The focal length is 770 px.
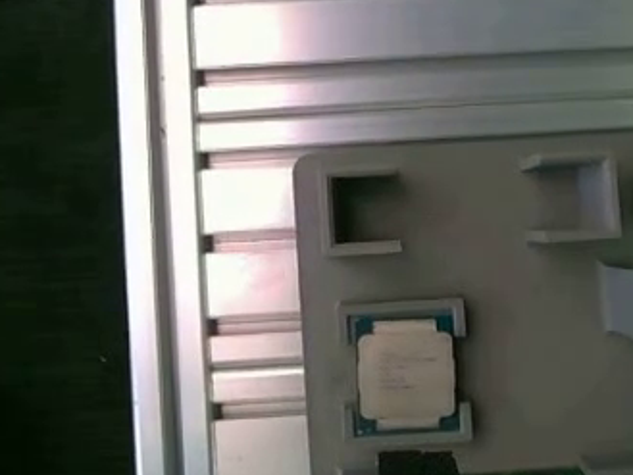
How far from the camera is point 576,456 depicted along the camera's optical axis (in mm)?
358

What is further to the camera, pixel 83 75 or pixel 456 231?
pixel 83 75

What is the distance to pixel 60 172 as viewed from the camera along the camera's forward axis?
1.236 meters

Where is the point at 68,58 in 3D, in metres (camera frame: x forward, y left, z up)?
(1.234, 0.396, 0.287)

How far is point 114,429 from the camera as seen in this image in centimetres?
123.0

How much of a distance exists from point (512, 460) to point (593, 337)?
2.72 inches

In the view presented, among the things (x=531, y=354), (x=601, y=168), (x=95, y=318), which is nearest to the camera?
(x=601, y=168)

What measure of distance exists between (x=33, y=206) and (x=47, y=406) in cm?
31.3

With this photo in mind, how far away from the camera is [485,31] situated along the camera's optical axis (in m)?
0.361

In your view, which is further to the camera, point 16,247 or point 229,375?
point 16,247

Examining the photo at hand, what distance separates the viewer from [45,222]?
4.060 ft

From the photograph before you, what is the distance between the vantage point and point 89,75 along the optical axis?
4.039 ft

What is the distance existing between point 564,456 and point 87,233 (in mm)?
1001

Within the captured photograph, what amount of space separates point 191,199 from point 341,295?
8.5 centimetres

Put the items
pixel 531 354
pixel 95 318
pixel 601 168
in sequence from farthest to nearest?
1. pixel 95 318
2. pixel 531 354
3. pixel 601 168

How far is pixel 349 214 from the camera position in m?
0.362

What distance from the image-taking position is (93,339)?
123.2 centimetres

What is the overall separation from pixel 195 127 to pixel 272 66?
48 millimetres

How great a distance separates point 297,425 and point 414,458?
215mm

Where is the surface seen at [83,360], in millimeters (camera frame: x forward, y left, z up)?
(1234, 361, -190)

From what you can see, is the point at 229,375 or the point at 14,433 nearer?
the point at 229,375

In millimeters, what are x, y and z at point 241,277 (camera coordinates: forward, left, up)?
(372, 35, -19)

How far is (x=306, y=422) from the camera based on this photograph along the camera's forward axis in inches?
14.35
